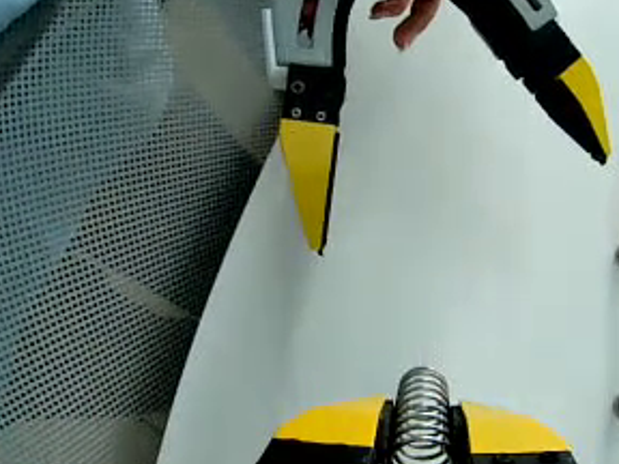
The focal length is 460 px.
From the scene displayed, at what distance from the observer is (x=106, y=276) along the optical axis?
23.9 cm

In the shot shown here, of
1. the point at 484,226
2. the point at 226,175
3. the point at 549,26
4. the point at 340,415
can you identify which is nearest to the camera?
the point at 340,415

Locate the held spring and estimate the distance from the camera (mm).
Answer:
(420, 430), 102 mm

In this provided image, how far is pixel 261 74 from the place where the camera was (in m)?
0.31

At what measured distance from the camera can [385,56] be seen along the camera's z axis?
1.028 ft

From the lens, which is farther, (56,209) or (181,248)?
(181,248)

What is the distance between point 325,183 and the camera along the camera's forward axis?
165 mm

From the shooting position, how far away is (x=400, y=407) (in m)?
0.11

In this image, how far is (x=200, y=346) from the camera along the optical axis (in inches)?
9.30

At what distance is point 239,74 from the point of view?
30.2cm

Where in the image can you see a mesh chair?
[26,282]

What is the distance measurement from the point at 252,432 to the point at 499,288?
15.0 cm

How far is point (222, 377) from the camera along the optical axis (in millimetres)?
228

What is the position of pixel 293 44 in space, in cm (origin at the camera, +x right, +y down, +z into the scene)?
(-0.8, -7.0, 16.4)

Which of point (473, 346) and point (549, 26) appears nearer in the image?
point (549, 26)

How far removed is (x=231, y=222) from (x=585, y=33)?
32.6 cm

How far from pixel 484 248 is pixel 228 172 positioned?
17.3cm

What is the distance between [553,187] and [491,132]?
0.181 ft

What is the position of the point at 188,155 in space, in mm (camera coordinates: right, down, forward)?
(-79, -46, 284)
